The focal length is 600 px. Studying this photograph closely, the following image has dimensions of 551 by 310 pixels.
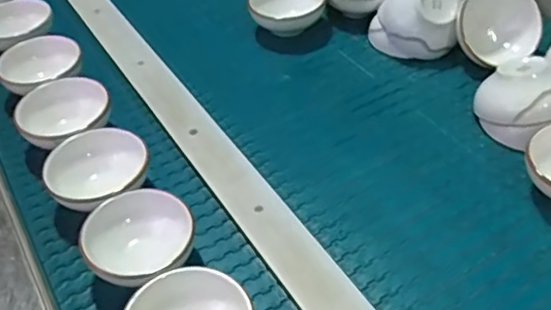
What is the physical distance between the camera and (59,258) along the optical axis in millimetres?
593

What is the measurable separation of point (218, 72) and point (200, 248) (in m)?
0.312

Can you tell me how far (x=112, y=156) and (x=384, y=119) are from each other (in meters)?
0.324

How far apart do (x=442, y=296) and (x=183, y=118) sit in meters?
0.374

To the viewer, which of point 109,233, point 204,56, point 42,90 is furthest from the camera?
point 204,56

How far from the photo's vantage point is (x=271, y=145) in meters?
0.704

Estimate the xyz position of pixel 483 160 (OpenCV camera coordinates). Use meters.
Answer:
(0.230, 0.007, 0.674)

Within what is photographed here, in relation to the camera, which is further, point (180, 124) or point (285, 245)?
point (180, 124)

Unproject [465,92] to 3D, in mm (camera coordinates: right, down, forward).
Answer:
(237, -78, 763)

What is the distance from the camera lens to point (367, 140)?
700 mm

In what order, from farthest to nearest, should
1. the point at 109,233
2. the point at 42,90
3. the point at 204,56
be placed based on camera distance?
1. the point at 204,56
2. the point at 42,90
3. the point at 109,233

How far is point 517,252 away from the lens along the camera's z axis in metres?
0.579

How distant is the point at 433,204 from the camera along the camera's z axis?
2.064 feet

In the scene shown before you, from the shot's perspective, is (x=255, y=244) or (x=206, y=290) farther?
(x=255, y=244)

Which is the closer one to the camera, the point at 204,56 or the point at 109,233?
the point at 109,233

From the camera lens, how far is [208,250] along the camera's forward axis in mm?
595

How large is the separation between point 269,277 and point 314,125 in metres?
0.223

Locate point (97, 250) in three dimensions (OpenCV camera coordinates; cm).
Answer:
(-17.7, 9.5, 58.3)

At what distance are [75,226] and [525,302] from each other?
0.444 m

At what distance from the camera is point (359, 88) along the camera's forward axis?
2.528 ft

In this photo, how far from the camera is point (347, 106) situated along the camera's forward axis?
0.744 metres

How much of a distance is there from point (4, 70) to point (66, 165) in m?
0.209

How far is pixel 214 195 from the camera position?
65.7cm
